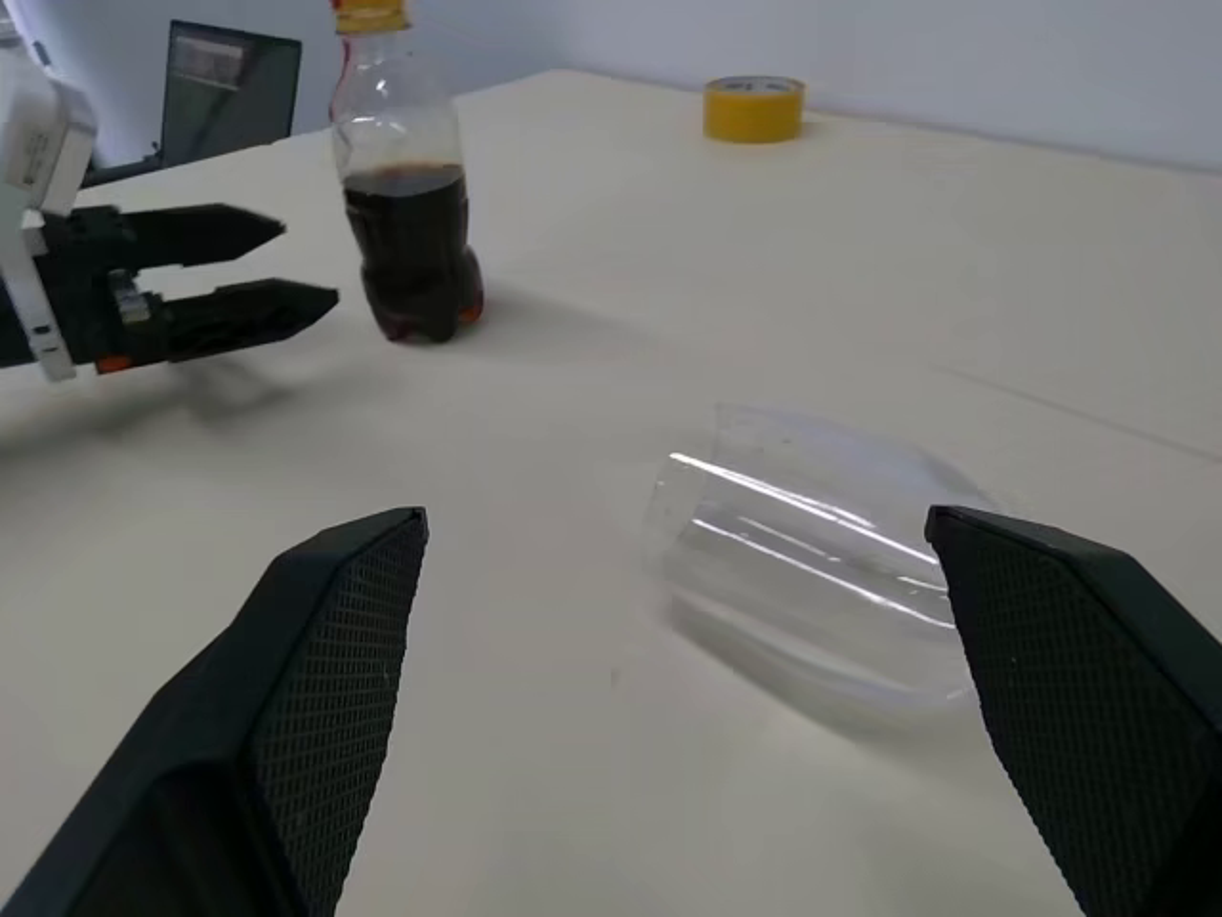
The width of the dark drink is 5.0 cm.
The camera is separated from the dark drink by 34.2 cm.
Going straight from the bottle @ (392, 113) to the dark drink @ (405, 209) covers 4.0 cm.
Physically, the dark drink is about 8.6 cm in length.
